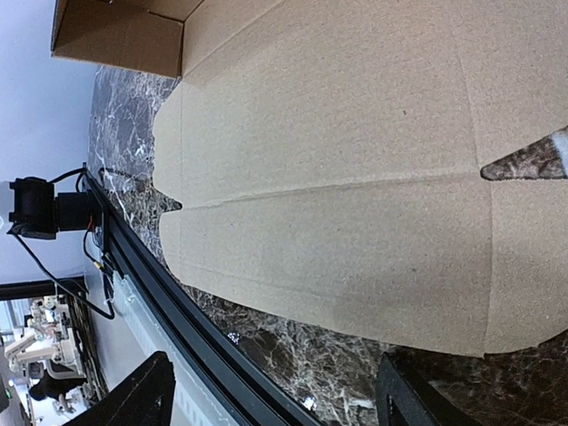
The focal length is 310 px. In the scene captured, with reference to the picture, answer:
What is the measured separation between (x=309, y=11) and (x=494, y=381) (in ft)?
0.492

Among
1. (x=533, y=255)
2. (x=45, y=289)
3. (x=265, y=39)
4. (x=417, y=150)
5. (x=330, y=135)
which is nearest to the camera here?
(x=533, y=255)

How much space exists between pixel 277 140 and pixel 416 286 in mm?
81

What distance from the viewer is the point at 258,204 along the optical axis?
0.142 meters

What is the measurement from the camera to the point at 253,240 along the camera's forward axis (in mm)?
145

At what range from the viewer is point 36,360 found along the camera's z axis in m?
0.863

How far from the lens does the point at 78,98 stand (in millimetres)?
521

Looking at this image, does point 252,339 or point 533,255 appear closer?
point 533,255

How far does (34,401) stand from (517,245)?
407.2 cm

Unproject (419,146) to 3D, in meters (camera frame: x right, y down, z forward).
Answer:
(0.041, -0.020, 0.086)

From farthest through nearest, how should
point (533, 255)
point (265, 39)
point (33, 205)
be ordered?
point (33, 205)
point (265, 39)
point (533, 255)

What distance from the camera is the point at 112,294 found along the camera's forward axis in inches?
14.98

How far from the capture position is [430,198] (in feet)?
0.278

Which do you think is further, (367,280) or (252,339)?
(252,339)

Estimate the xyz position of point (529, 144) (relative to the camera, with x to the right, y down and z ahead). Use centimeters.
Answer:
(6.4, -1.8, 6.2)

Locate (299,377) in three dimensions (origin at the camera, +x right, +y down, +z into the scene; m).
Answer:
(0.008, 0.074, 0.127)

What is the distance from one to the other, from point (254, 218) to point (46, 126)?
62.1 centimetres

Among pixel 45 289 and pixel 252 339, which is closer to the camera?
pixel 252 339

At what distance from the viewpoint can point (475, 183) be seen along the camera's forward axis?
74 millimetres

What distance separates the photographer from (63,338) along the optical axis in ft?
3.232

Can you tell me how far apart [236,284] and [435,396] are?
0.375 ft

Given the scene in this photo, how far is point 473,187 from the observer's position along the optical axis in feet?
0.246

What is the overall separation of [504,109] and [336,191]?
0.208ft
